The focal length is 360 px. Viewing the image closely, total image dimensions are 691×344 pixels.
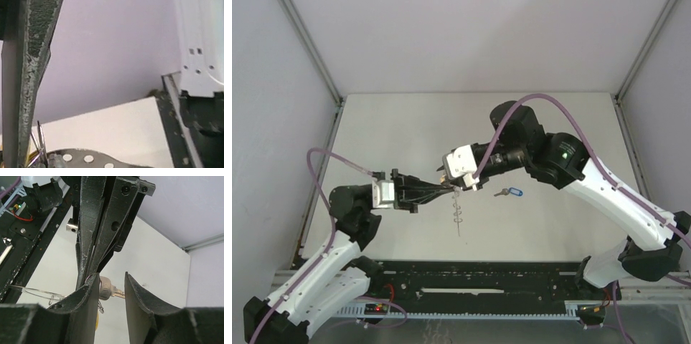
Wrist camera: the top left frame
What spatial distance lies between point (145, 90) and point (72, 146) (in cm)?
25.6

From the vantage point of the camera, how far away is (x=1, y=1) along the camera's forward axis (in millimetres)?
159

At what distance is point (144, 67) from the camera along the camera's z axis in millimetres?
883

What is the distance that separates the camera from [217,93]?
50.7cm

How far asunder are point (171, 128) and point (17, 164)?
2.061 feet

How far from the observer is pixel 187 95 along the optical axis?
53.5cm

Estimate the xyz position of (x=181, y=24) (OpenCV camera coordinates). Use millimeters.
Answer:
(85, -74, 489)

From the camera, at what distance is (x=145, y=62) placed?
0.877 meters

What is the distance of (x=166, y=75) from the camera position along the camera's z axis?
2.933 feet

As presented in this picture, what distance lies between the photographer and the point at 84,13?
81.3 cm

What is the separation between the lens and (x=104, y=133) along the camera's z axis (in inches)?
30.20

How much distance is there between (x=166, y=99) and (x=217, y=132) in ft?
0.928

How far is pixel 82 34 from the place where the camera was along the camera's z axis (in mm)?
833

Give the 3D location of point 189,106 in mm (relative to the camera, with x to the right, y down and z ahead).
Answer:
(108, 34, 540)

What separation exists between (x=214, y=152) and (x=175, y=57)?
13.40 inches

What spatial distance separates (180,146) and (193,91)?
0.185 meters

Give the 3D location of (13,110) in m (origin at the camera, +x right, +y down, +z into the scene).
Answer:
(-0.034, 0.009, 0.119)
